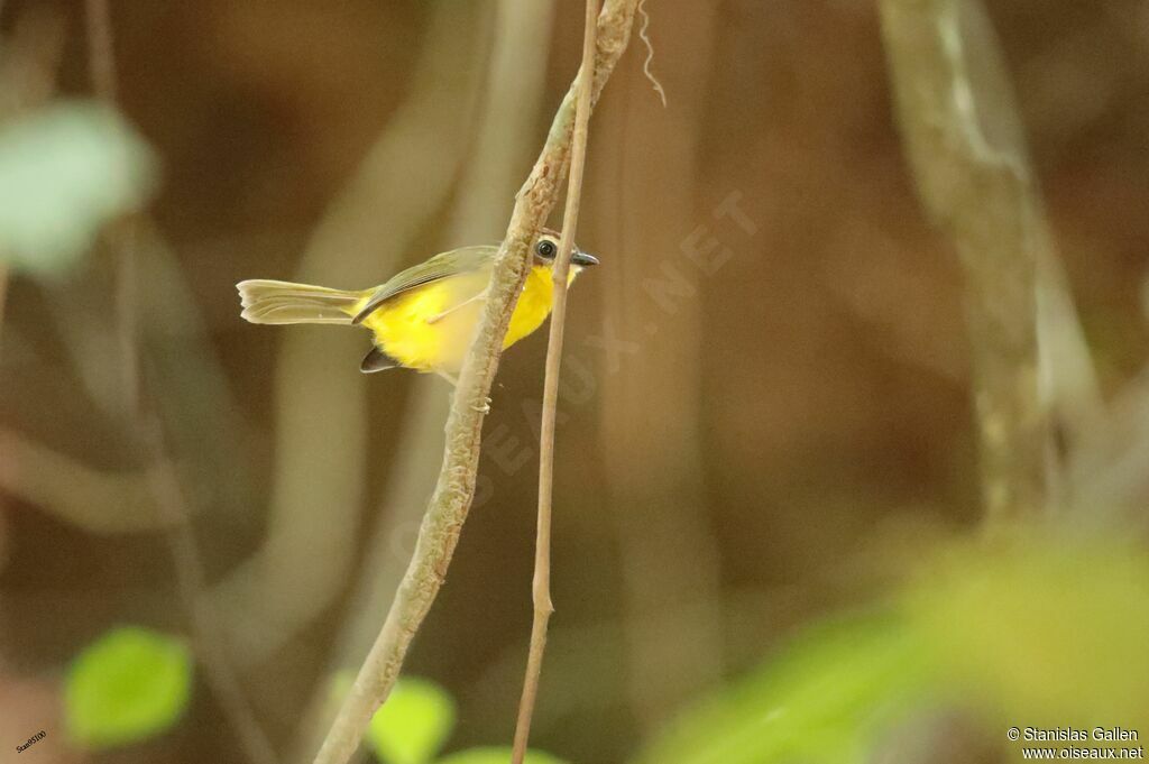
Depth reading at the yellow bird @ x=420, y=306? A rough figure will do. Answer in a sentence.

The camera sees the yellow bird @ x=420, y=306 at a depth of 51 centimeters.

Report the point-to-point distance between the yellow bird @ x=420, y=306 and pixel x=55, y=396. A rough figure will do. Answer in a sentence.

Between the yellow bird @ x=420, y=306 and pixel x=55, y=396, the distance is 27 centimeters.

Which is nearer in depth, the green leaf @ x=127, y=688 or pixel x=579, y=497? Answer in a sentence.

In this photo, of the green leaf @ x=127, y=688 and pixel x=579, y=497, the one closer to the camera is the green leaf @ x=127, y=688.

